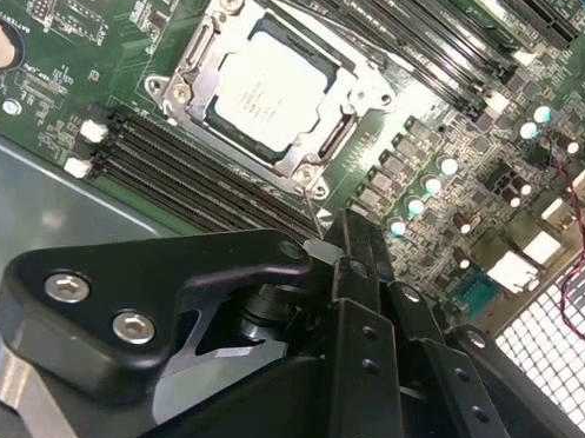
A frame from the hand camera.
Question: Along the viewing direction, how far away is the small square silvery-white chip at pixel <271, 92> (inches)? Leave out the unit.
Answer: 8.5

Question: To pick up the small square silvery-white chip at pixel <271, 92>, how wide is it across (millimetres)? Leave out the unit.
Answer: 50

